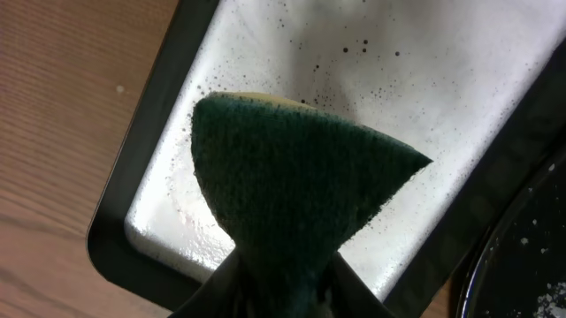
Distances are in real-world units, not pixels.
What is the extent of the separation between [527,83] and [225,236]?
0.201 m

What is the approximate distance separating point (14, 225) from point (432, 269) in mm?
290

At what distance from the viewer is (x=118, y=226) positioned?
18.2cm

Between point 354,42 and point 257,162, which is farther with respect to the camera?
point 354,42

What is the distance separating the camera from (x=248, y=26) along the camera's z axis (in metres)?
0.165

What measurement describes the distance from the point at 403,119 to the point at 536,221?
10.5 centimetres

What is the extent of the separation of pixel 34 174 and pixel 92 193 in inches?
1.69

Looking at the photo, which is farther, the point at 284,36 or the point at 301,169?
the point at 284,36

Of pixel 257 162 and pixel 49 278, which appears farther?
pixel 49 278

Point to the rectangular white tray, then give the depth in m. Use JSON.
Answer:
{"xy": [424, 88], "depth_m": 0.166}

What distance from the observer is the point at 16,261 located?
0.706ft

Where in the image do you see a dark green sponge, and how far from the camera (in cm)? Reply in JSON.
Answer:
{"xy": [292, 186], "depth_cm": 7.0}

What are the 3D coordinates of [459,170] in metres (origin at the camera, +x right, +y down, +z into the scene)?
(0.105, 0.007, 0.173)

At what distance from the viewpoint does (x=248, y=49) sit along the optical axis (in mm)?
167

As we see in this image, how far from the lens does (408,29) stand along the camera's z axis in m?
0.160

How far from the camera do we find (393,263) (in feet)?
0.612

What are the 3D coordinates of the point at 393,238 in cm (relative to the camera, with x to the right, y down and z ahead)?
(6.9, 5.1, 18.3)

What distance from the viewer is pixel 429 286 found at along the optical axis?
0.529 ft

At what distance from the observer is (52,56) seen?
7.23 inches
